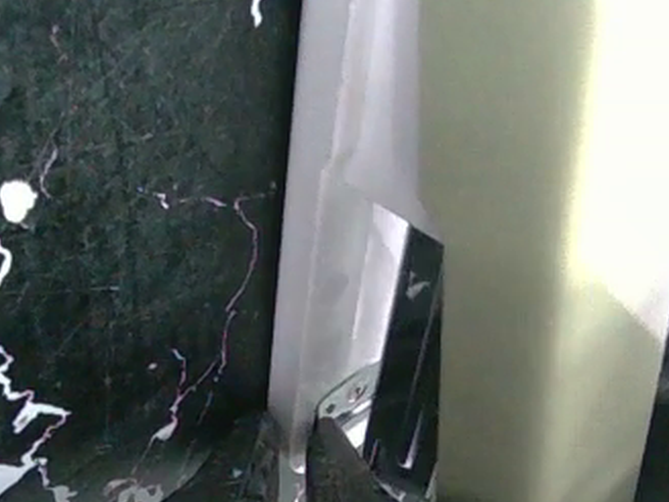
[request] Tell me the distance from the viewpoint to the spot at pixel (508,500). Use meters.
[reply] 0.111 m
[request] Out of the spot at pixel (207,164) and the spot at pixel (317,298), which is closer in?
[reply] the spot at pixel (207,164)
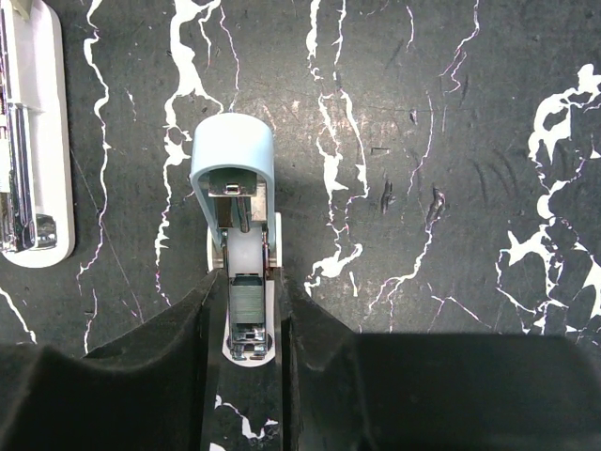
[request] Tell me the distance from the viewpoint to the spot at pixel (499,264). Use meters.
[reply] 0.181 m
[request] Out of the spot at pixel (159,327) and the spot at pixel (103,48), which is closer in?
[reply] the spot at pixel (159,327)
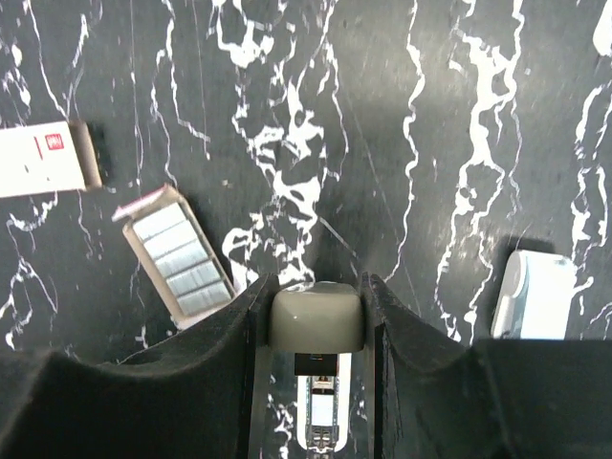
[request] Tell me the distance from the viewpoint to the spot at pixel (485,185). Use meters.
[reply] 0.220 m
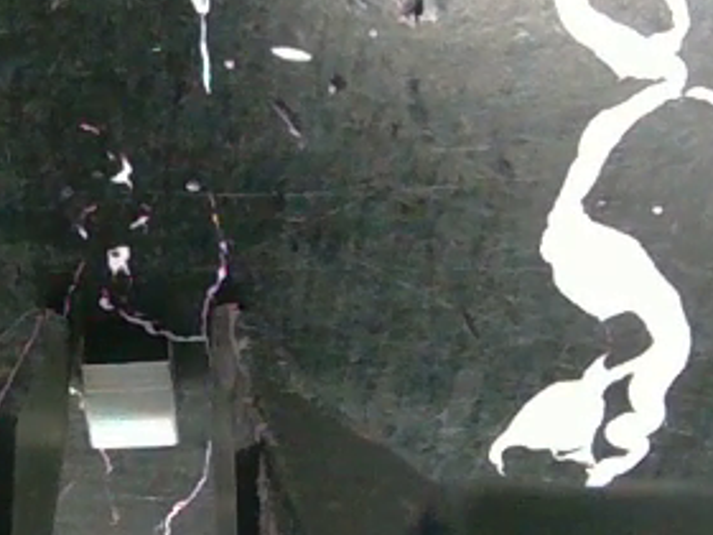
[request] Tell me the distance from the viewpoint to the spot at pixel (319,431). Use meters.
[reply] 0.100 m
